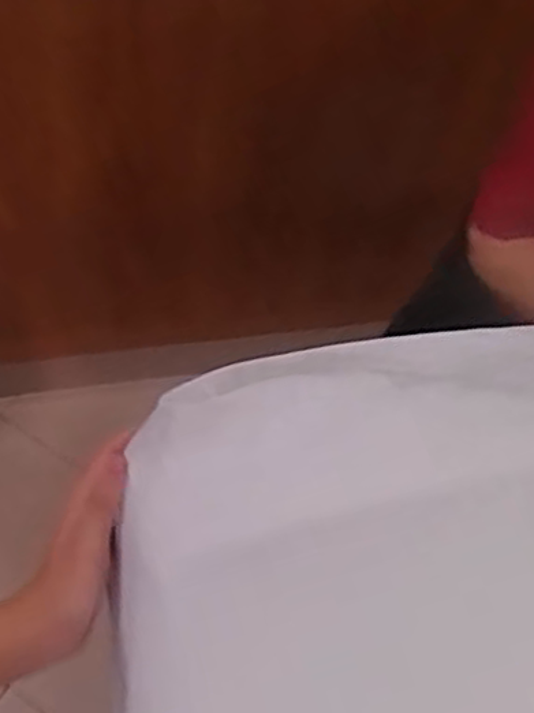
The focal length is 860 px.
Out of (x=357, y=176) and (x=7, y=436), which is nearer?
(x=357, y=176)

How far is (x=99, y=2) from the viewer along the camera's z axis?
43.08 inches

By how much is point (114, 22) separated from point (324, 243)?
0.554m

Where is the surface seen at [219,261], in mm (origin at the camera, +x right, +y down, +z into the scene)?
(-86, -171, 1534)

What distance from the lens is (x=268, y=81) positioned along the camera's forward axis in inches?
48.69

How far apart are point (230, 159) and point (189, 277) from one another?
0.285 metres

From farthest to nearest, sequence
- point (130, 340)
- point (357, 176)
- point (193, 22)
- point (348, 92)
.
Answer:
1. point (130, 340)
2. point (357, 176)
3. point (348, 92)
4. point (193, 22)

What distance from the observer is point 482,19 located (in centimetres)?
117.3

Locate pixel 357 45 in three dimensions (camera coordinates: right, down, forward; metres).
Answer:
(0.127, -0.437, 1.190)

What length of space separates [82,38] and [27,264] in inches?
17.62

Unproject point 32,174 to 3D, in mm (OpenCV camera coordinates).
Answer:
(-358, -278, 1280)

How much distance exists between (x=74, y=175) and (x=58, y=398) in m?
0.585

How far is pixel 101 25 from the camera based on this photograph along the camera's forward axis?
1.127 metres

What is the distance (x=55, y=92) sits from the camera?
3.852 feet

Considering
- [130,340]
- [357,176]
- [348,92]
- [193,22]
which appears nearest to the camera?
[193,22]

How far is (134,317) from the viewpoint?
1627 millimetres

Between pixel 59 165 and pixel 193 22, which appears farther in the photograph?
pixel 59 165

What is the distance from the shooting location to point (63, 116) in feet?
3.967

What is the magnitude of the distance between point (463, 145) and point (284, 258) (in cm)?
38.1

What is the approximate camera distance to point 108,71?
3.920 ft

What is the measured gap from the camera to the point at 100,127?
1268 millimetres

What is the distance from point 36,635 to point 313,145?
99.8cm

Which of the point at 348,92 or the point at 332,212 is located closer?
the point at 348,92
